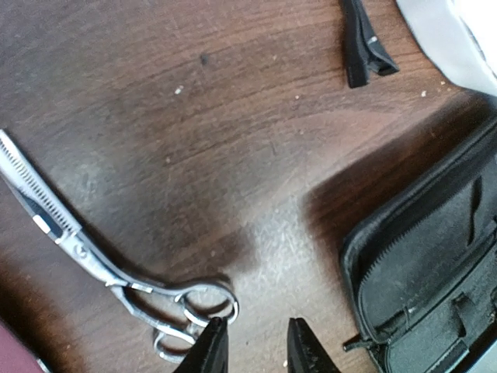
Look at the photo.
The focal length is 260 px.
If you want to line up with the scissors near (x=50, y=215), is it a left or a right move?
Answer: Left.
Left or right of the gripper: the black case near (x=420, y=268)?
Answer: Right.
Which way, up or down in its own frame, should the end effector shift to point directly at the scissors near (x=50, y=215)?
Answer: Up.
